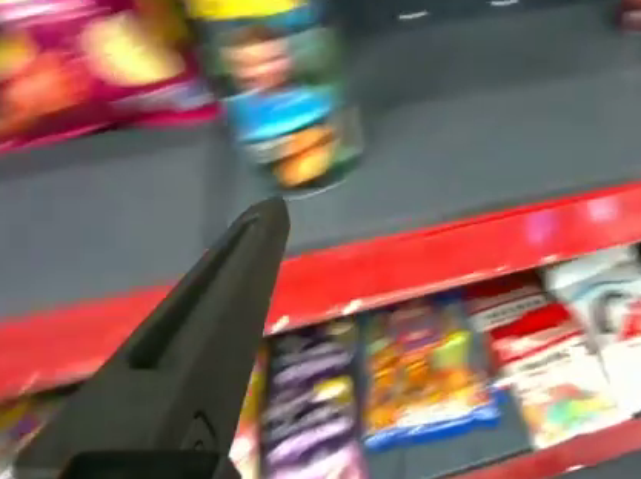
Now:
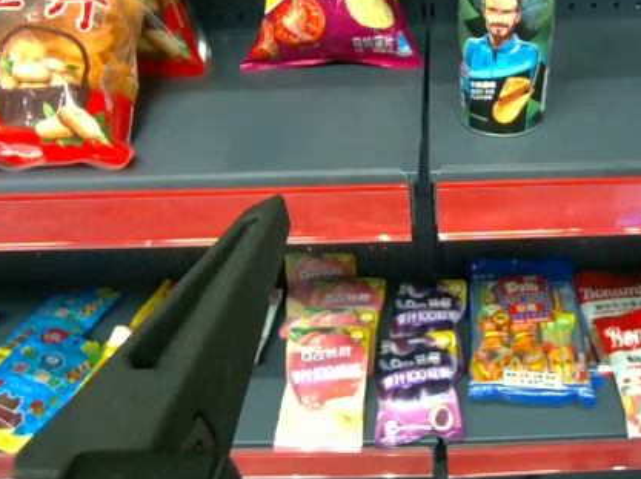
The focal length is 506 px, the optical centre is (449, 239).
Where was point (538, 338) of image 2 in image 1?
[432, 366]
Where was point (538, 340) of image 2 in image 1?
[432, 368]
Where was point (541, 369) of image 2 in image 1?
[439, 399]
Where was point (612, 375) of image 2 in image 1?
[510, 388]
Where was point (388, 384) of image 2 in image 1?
[277, 456]
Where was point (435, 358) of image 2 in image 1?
[323, 414]
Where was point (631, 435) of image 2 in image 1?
[538, 447]
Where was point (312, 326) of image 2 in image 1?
hidden
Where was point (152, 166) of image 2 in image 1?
out of view
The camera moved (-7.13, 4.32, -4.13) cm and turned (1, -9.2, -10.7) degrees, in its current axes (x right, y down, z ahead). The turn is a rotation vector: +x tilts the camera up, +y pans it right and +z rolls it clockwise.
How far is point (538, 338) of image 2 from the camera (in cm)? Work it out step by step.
Match in image 1: (432, 366)
Lens distortion: small
With the camera's turn undone = (432, 366) rotated by (-1, 9.2, 10.7) degrees = (489, 378)
Disparity in x = 489 - 538 = -49 px
Pixels from centre = 489 - 449 = 40 px
Depth = (focal length * move right - pixels from centre * move ahead) / disparity = (506 * (-7.13) - 40 * (-4.13)) / (-49) = (-3607.78 - (-165.2)) / (-49) = -3442.58 / (-49) = 70.3 cm
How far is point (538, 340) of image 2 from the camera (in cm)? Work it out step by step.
Match in image 1: (432, 368)
Lens distortion: small
With the camera's turn undone = (432, 368) rotated by (-1, 9.2, 10.7) degrees = (488, 380)
Disparity in x = 488 - 538 = -50 px
Pixels from centre = 488 - 449 = 39 px
Depth = (focal length * move right - pixels from centre * move ahead) / disparity = (506 * (-7.13) - 39 * (-4.13)) / (-50) = (-3607.78 - (-161.07)) / (-50) = -3446.71 / (-50) = 68.9 cm
